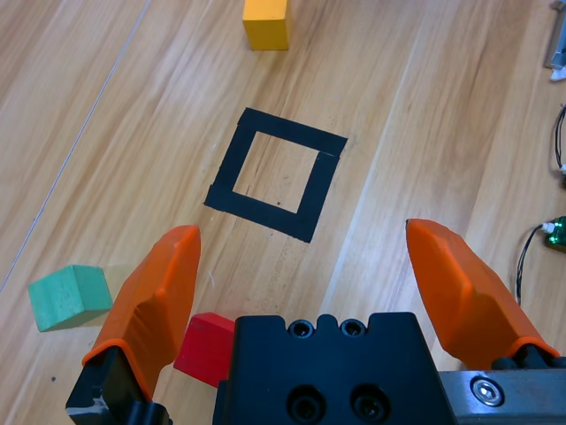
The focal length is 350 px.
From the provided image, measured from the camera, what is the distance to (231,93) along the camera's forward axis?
0.342m

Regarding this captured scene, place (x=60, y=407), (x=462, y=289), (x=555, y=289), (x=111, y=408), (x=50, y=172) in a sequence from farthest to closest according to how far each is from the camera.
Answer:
(x=50, y=172), (x=60, y=407), (x=555, y=289), (x=462, y=289), (x=111, y=408)

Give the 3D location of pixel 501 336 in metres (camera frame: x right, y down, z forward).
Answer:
(0.055, 0.031, 0.086)

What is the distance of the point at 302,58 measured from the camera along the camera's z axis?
0.341 metres

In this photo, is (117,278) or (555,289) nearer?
(555,289)

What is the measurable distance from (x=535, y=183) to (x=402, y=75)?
0.487 ft

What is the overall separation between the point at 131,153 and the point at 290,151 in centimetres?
15.7

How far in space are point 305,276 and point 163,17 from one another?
314 mm

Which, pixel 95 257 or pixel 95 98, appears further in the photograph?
pixel 95 98

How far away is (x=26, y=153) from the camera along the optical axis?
35.6cm

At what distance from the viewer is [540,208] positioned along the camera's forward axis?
11.17 inches

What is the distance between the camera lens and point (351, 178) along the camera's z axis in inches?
12.15

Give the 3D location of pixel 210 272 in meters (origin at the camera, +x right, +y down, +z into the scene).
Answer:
(-0.062, 0.050, 0.305)

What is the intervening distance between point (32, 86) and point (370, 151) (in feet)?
1.199

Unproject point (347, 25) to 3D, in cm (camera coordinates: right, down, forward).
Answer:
(6.5, -18.9, 34.3)

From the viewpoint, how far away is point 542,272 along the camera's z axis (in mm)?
273

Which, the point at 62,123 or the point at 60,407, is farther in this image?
the point at 62,123

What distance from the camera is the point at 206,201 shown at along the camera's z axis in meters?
0.320

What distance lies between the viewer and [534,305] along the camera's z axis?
0.882 feet

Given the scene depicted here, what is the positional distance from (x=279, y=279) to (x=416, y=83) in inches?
8.62

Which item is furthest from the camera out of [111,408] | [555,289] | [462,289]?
[555,289]

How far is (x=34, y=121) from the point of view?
0.364 meters

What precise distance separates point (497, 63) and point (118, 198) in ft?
1.232
